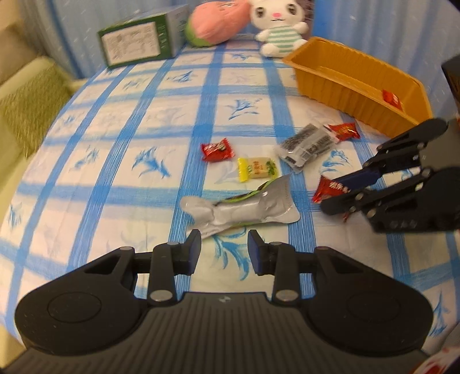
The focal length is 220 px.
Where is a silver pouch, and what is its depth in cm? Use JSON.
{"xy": [238, 213], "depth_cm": 19.8}
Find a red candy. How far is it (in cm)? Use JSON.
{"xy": [217, 150], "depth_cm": 25.0}
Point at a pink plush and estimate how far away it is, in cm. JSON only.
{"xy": [218, 22], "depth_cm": 43.3}
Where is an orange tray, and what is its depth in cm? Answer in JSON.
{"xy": [330, 89], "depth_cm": 28.1}
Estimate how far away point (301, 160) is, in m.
0.230
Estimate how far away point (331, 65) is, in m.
0.389
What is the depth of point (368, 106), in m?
0.255
